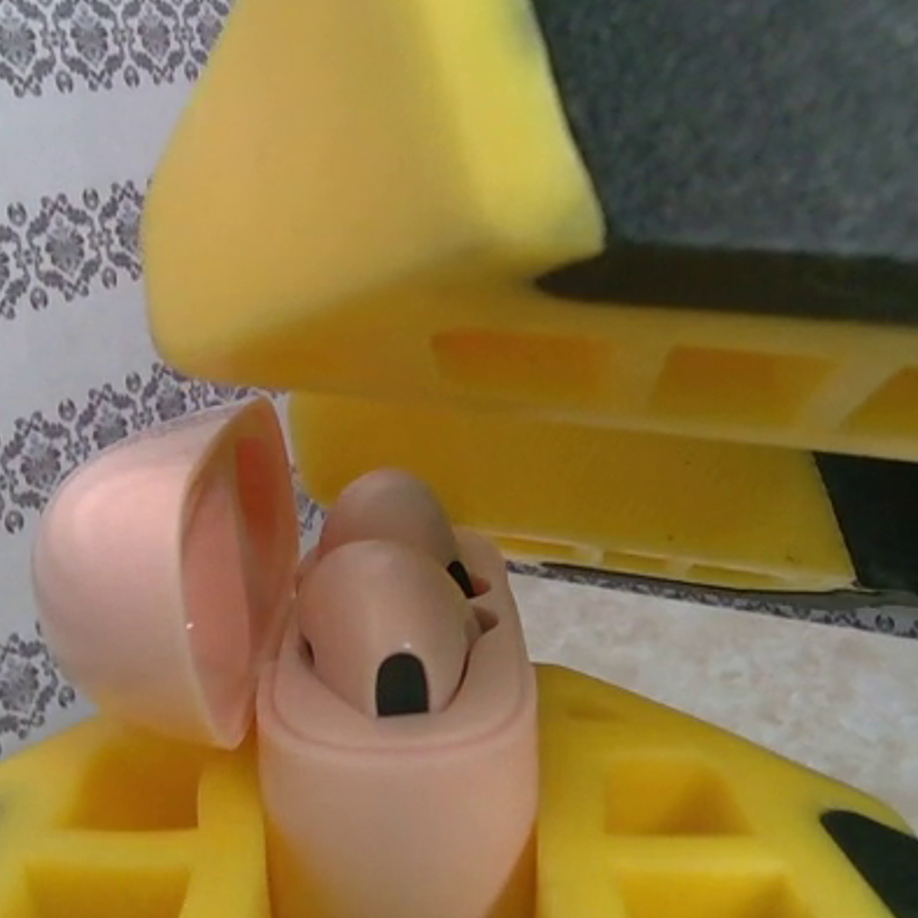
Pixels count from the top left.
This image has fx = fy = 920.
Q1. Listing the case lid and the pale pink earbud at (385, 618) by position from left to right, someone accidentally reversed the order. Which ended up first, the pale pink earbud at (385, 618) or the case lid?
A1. the pale pink earbud

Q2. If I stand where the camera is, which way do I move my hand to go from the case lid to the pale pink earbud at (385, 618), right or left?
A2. right

